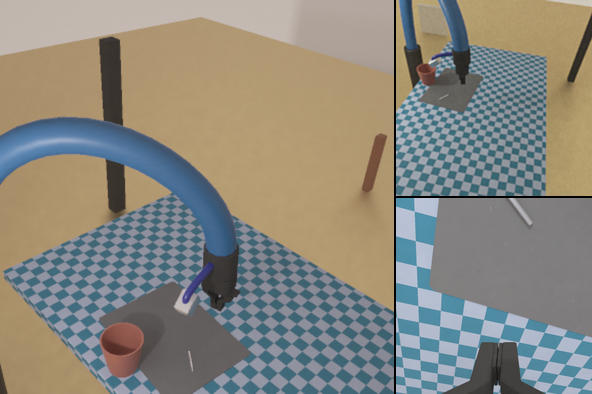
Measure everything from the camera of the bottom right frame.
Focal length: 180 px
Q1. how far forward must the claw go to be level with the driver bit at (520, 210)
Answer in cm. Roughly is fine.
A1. 8cm.

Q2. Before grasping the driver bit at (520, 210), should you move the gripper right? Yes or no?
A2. Yes.

